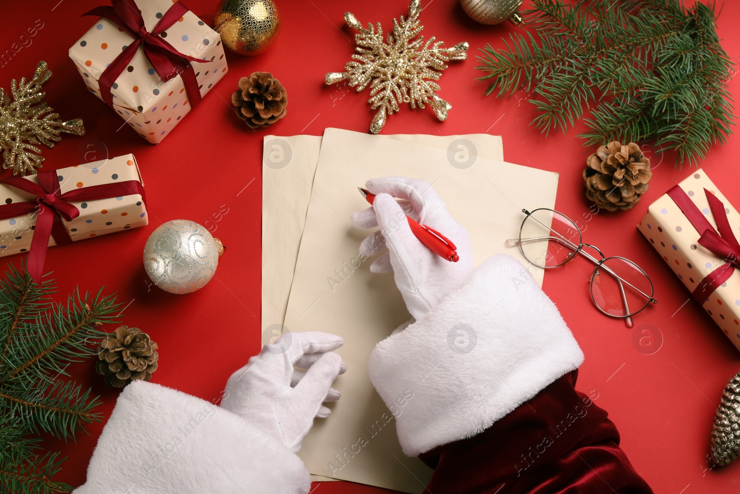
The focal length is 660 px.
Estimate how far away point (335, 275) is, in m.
0.666
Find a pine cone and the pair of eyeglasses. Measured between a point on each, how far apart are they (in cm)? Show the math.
Pine cone: at (616, 175), depth ≈ 66.7 cm
Pair of eyeglasses: at (607, 275), depth ≈ 68.7 cm
Offset in the image plane ≈ 10.1 cm
Depth offset = 68.7 − 66.7 = 2.0 cm
Total distance = √(offset in the image plane² + depth offset²) = √(10.1² + 2.0²) = 10.3 cm
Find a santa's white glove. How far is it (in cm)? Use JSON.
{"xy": [408, 248], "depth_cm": 61.8}
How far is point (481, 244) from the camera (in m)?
0.682
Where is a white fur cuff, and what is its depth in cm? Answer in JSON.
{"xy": [473, 358], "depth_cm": 55.3}
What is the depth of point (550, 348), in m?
0.572
